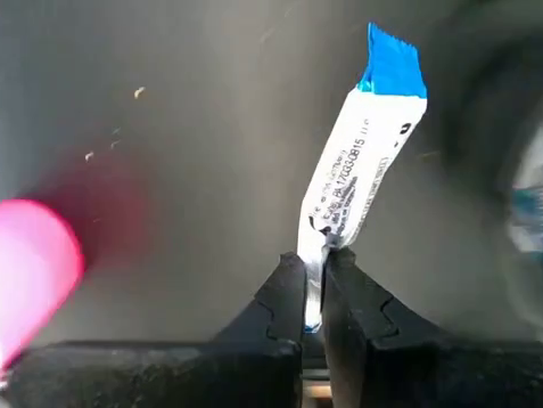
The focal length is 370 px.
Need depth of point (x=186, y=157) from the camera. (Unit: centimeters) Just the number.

29.9

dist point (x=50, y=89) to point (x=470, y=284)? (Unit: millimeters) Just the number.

377

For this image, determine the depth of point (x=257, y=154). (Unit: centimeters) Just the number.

28.8

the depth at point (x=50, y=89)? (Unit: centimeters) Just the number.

29.7

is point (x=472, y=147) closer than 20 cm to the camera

No.

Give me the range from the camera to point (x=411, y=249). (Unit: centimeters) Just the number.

29.6

